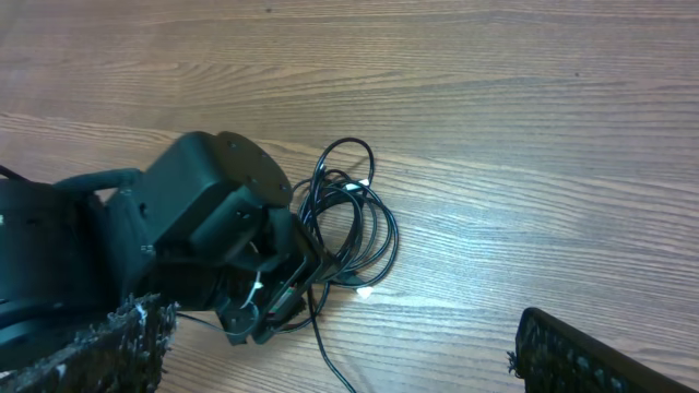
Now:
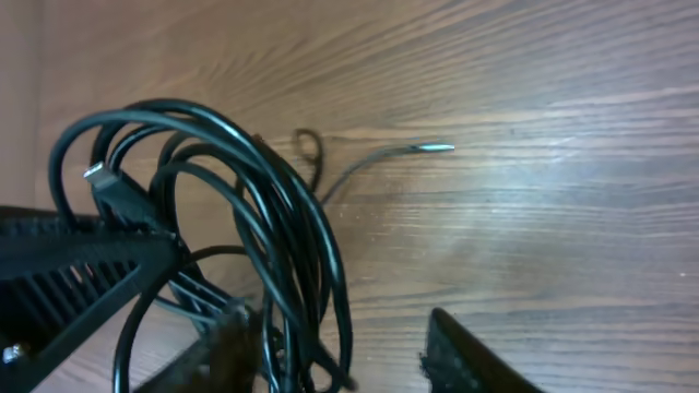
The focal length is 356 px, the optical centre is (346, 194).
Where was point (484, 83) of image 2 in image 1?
[396, 133]
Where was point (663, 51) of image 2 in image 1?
[505, 142]
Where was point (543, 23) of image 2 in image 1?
[442, 104]
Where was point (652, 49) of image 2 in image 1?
[500, 139]
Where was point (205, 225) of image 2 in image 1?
hidden
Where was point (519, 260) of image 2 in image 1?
[391, 264]
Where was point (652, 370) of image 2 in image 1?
[461, 356]
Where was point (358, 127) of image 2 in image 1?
[298, 142]
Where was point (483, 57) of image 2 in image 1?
[399, 115]
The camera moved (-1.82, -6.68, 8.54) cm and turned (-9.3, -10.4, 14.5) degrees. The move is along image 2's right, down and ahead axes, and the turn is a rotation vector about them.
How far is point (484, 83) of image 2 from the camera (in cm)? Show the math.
Same point in image 1: (396, 133)
Lens distortion: small
With the camera's turn undone = (396, 133) rotated by (9.3, 10.4, -14.5) degrees = (441, 48)
Shift in x = 441 - 484 = -43 px
Pixels from centre = 441 - 346 = 95 px
Depth = (focal length * move right - pixels from centre * move ahead) / shift = (356 * (-1.82) - 95 * 8.54) / (-43) = (-647.92 - 811.3) / (-43) = -1459.22 / (-43) = 33.9 cm
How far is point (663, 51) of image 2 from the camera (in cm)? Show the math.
Same point in image 1: (505, 142)
Lens distortion: small
With the camera's turn undone = (505, 142) rotated by (9.3, 10.4, -14.5) degrees = (571, 18)
Shift in x = 571 - 663 = -92 px
Pixels from centre = 571 - 346 = 225 px
Depth = (focal length * move right - pixels from centre * move ahead) / shift = (356 * (-1.82) - 225 * 8.54) / (-92) = (-647.92 - 1921.5) / (-92) = -2569.42 / (-92) = 27.9 cm
